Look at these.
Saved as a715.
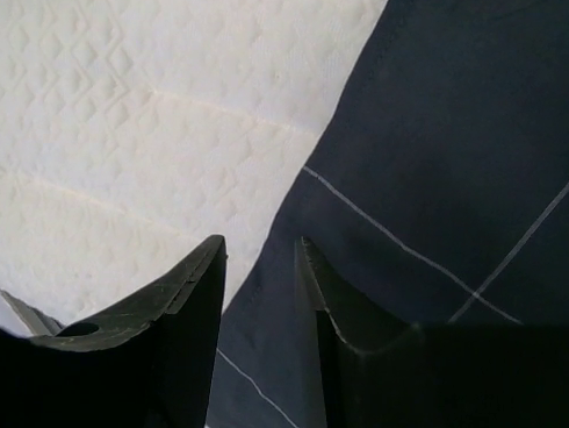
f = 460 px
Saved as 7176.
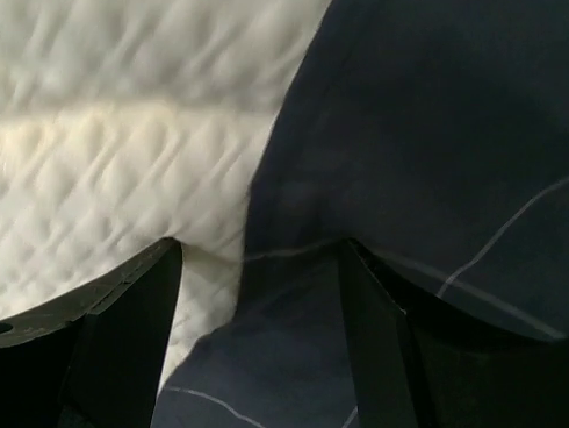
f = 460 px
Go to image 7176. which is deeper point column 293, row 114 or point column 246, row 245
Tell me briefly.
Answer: Point column 246, row 245, I'd say.
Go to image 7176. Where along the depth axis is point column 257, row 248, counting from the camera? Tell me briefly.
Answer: Looks like 5.8 inches.
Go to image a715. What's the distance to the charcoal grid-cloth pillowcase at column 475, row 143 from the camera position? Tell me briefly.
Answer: The camera is 5.8 inches from the charcoal grid-cloth pillowcase at column 475, row 143.
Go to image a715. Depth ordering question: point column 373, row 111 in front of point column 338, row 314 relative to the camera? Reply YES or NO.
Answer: NO
